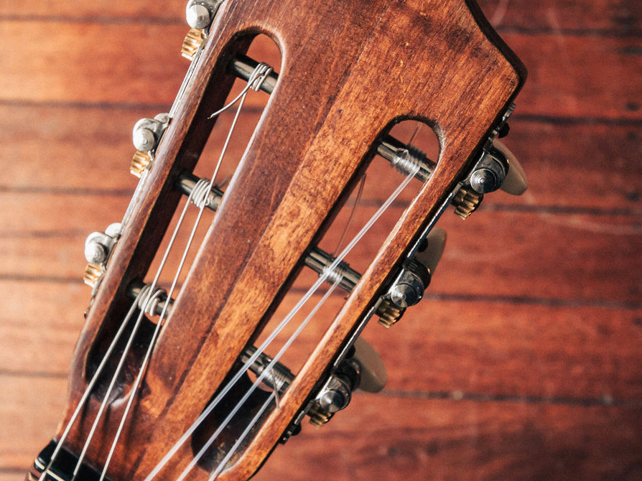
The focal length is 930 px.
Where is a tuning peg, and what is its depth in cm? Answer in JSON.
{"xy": [369, 367], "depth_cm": 27.6}
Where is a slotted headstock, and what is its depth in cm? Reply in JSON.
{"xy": [281, 208], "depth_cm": 25.5}
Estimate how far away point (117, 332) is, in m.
0.287
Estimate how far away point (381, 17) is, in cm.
23.8
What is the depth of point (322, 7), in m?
0.242
